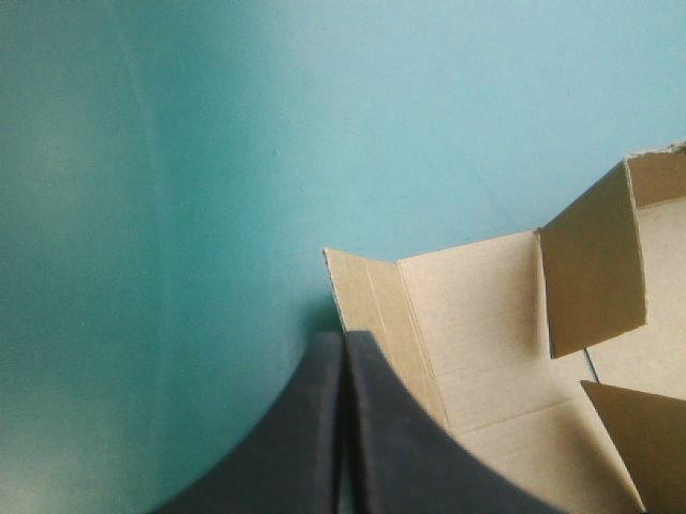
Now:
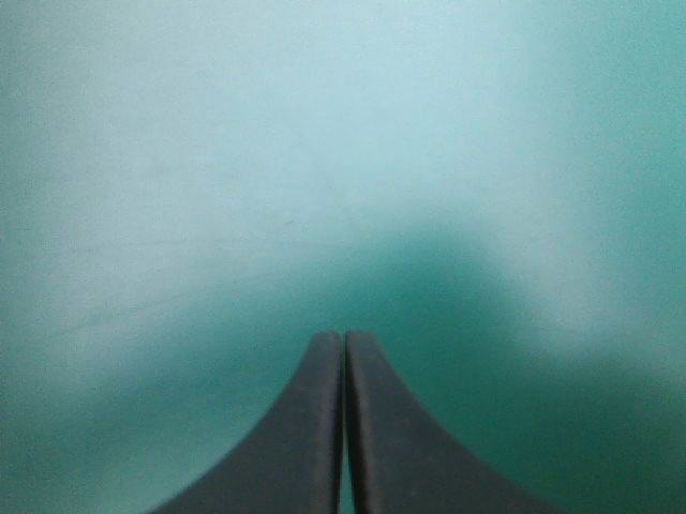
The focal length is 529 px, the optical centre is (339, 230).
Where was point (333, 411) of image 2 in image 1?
on the gripper
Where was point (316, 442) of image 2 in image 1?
on the gripper
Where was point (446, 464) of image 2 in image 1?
on the gripper
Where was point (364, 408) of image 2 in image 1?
on the gripper
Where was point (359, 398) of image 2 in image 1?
on the gripper
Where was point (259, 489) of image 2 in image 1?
on the gripper
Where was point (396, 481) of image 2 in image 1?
on the gripper
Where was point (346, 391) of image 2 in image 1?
on the gripper
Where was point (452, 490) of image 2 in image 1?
on the gripper
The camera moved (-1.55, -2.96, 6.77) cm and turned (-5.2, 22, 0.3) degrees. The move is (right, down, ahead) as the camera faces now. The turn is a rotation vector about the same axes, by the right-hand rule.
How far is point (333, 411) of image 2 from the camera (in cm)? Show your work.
Same point in image 1: it moves with the camera, so can't triangulate
Depth by eye ≈ 8.7 cm
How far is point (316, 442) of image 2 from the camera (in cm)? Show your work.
Same point in image 1: it moves with the camera, so can't triangulate
Depth by eye ≈ 7.5 cm
